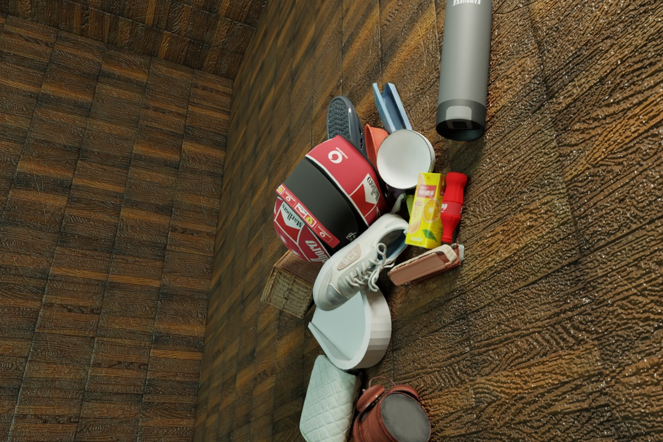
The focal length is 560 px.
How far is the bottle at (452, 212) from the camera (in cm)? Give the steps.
Edges: (457, 172), (446, 243)
Real span ≈ 12.3 cm
Span in pixels = sqrt((457 - 446)^2 + (243 - 172)^2) = 72 px
Depth = focal length * real span / span in pixels = 560 * 12.3 / 72 = 95.7 cm
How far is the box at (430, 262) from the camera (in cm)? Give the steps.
Edges: (389, 278), (463, 249)
Real span ≈ 14.2 cm
Span in pixels = sqrt((463 - 389)^2 + (278 - 249)^2) = 79 px
Depth = focal length * real span / span in pixels = 560 * 14.2 / 79 = 100.7 cm
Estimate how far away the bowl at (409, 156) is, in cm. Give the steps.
Edges: (406, 129), (406, 189)
Real span ≈ 11.7 cm
Span in pixels = 189 - 129 = 60 px
Depth = focal length * real span / span in pixels = 560 * 11.7 / 60 = 109.2 cm
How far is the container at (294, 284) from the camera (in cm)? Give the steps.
Edges: (301, 259), (280, 310)
Real span ≈ 13.5 cm
Span in pixels = sqrt((301 - 280)^2 + (310 - 259)^2) = 55 px
Depth = focal length * real span / span in pixels = 560 * 13.5 / 55 = 137.5 cm
